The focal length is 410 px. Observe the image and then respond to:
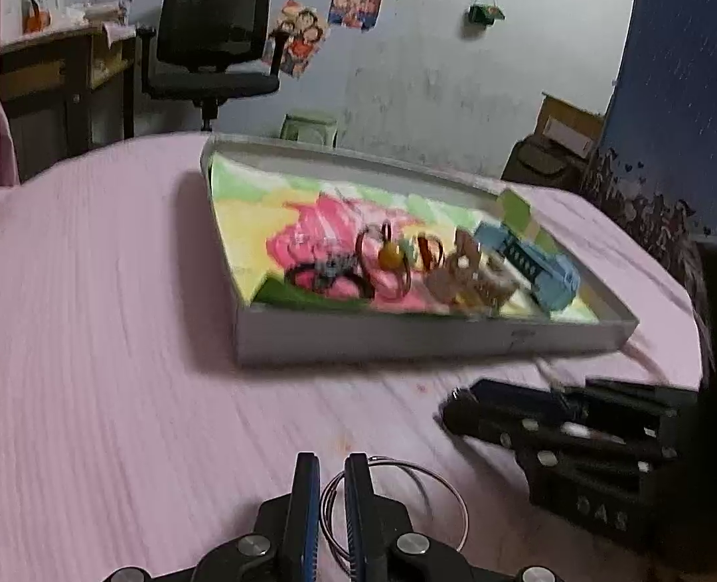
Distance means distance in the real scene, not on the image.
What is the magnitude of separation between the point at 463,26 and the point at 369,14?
1.867ft

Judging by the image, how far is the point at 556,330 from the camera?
244mm

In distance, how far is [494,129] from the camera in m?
2.453

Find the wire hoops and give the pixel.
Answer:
(429, 496)

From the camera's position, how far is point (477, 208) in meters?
0.475

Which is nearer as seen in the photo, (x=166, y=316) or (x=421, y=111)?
(x=166, y=316)

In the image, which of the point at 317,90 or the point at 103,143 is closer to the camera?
the point at 103,143

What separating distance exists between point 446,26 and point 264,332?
94.42 inches

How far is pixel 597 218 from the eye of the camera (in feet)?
2.166

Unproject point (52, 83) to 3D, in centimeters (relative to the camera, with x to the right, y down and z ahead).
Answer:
(-61.0, -47.5, 59.4)

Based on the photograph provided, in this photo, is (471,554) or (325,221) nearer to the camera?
(471,554)

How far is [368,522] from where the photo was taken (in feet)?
0.256

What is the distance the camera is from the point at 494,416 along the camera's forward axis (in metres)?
0.167

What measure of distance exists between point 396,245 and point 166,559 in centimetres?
23.2

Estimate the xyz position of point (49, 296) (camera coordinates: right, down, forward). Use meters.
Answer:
(-0.165, -0.005, 0.175)

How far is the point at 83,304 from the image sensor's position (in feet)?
0.578

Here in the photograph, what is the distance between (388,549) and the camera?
2.75 inches

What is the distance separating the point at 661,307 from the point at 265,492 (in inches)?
20.35
